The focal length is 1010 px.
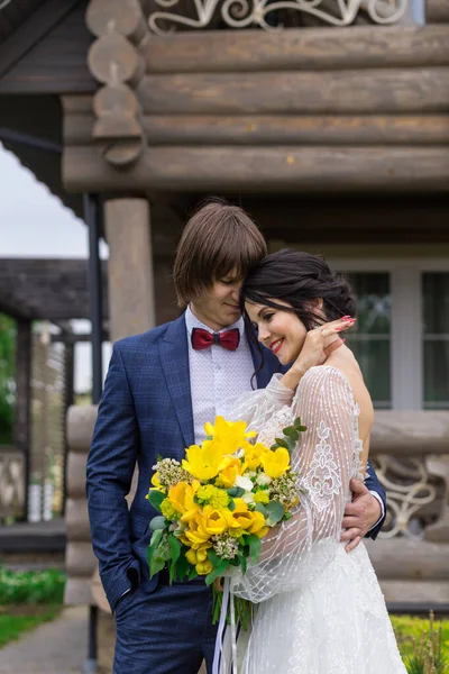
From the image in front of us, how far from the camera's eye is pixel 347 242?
811 centimetres

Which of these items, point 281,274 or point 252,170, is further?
point 252,170

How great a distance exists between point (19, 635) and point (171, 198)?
3410mm

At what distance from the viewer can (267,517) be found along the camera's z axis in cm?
236

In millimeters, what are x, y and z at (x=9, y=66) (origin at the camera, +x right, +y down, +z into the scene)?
(-1314, -1650, 6195)

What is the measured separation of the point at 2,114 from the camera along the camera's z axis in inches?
295

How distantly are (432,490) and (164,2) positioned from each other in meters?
3.26

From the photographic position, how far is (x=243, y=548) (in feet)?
7.70

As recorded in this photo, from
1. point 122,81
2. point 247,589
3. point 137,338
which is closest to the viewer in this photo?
point 247,589

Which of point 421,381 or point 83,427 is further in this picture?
point 421,381

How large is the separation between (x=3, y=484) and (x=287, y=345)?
11.3 m

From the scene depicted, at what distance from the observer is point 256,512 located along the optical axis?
2.32m

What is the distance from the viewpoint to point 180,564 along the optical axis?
2418 mm

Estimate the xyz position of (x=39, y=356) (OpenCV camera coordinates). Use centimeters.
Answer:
(-299, 32, 1641)

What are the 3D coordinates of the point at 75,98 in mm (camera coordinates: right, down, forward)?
(-890, -1428, 6066)

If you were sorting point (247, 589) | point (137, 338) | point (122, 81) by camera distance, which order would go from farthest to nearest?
point (122, 81)
point (137, 338)
point (247, 589)

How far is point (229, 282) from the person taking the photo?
9.37 feet

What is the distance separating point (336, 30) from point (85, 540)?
333cm

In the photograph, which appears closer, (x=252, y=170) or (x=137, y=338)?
(x=137, y=338)

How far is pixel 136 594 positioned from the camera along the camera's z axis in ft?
9.28

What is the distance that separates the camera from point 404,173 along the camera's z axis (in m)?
5.89

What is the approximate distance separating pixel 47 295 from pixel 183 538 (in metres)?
10.9

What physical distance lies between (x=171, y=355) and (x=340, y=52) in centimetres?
351
